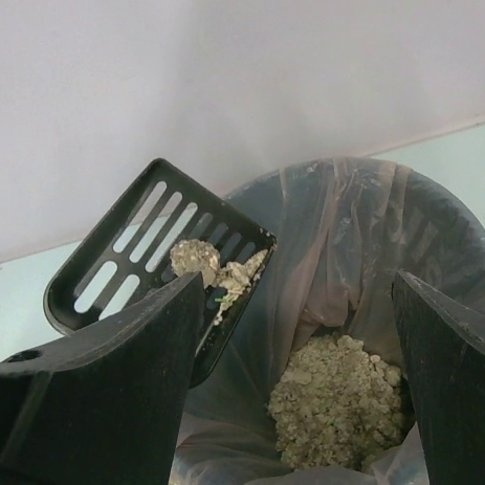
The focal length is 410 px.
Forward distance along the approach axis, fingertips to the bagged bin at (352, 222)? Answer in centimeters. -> 13.2 centimeters forward.
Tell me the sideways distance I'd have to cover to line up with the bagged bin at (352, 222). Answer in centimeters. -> 4.3 centimeters to the right, approximately.
